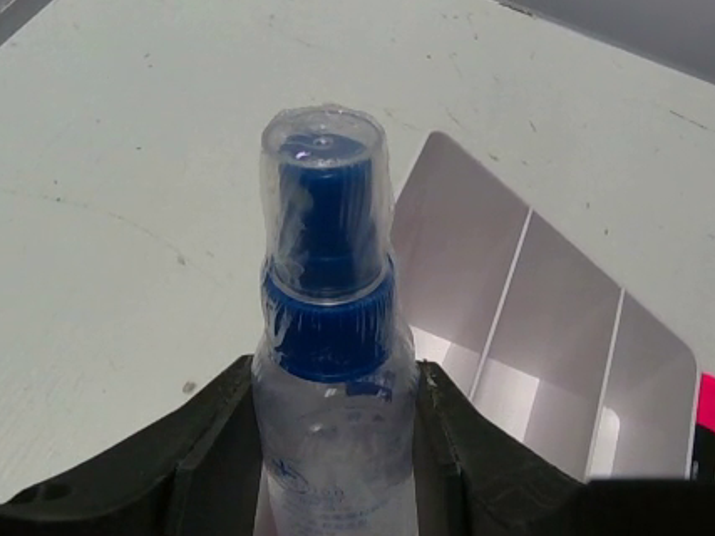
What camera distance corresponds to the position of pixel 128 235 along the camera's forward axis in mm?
359

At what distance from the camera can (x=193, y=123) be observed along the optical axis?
0.411 m

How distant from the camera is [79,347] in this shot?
319mm

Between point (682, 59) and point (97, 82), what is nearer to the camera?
point (97, 82)

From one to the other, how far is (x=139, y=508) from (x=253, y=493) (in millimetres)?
62

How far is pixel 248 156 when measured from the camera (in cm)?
40.2

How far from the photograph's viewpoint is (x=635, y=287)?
1.280 feet

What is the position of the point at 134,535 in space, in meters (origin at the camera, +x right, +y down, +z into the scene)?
(-0.022, 0.027, 0.065)

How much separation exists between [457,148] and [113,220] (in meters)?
0.206

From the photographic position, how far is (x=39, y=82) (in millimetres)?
410

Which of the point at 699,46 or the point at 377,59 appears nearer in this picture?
the point at 377,59

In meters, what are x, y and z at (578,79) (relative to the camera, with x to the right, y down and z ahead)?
(0.164, -0.139, 0.491)

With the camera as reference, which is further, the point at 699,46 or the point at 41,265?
the point at 699,46

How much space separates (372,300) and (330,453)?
36 mm

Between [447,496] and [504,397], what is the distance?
267 millimetres

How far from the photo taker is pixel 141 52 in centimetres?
43.9

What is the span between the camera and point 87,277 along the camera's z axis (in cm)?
34.1
